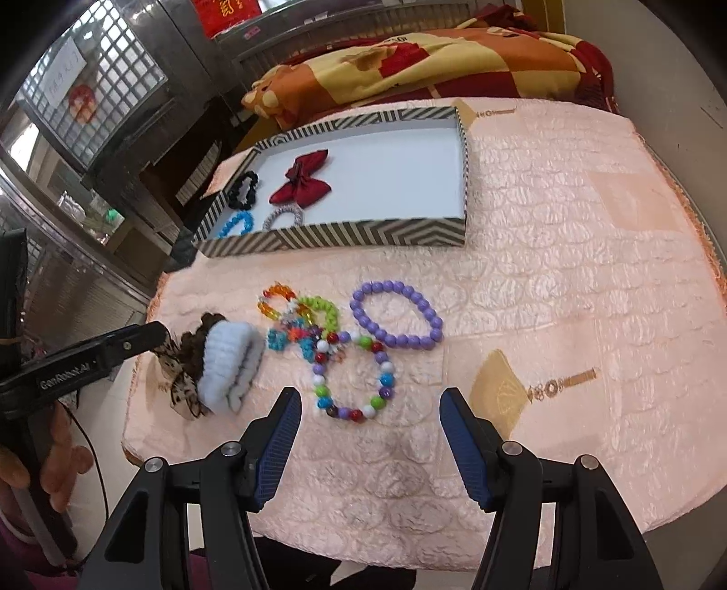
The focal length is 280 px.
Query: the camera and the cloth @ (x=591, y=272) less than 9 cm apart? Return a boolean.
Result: false
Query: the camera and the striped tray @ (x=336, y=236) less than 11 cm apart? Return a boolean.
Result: false
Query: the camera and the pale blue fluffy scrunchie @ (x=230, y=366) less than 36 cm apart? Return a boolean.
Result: true
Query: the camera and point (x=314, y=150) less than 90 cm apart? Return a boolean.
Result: true
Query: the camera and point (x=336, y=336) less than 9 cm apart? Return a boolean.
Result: false
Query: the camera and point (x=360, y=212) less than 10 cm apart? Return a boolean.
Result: false
